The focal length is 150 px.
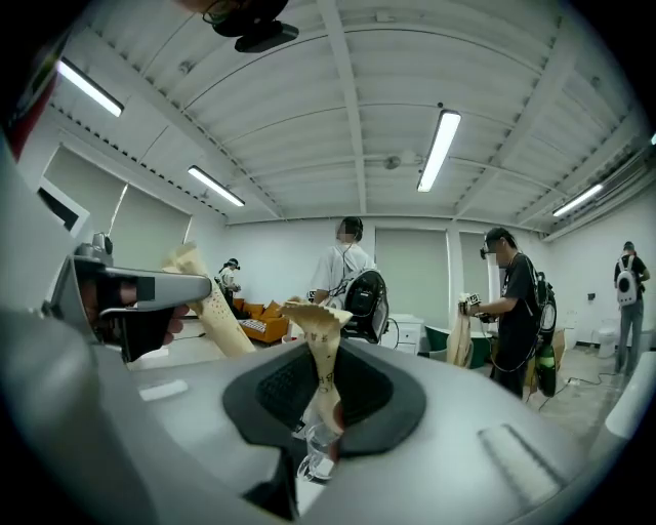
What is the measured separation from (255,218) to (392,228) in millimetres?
3095

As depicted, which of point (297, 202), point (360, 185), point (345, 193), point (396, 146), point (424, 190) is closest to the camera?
point (396, 146)

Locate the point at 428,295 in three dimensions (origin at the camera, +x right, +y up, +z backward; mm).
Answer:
(1852, -620, -2553)

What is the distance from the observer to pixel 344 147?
164.7 cm

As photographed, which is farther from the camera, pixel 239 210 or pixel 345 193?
pixel 239 210

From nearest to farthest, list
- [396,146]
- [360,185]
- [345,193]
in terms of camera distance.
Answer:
[396,146]
[360,185]
[345,193]

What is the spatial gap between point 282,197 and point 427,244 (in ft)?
9.868

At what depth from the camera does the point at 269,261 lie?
3.316 meters

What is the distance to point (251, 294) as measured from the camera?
324.3 cm

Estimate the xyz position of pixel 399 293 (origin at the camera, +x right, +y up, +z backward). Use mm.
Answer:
(1287, -576, -2670)

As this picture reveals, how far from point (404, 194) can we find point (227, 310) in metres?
2.903

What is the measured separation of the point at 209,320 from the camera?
134mm

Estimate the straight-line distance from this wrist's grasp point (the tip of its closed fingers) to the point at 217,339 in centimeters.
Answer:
12.7

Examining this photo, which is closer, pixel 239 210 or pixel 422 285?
pixel 422 285

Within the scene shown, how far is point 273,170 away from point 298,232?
4.701 ft

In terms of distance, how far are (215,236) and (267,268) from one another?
5.936 ft

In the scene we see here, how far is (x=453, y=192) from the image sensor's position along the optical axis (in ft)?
6.711

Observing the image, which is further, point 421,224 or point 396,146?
point 421,224

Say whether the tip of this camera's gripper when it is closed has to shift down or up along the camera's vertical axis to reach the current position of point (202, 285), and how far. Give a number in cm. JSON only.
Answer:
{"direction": "up", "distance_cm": 3.1}

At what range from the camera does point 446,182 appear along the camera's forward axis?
6.171 feet

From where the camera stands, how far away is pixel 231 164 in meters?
1.860

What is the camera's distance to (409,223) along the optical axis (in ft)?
9.243

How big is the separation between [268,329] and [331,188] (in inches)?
102.67

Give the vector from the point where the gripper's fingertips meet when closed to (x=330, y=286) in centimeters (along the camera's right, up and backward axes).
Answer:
(1.6, -9.7, -84.6)

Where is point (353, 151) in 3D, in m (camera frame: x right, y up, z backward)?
(0.302, 1.397, -1.691)

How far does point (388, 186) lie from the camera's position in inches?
88.79

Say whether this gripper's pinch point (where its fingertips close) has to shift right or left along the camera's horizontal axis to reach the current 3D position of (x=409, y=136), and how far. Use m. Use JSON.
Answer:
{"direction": "right", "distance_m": 0.906}
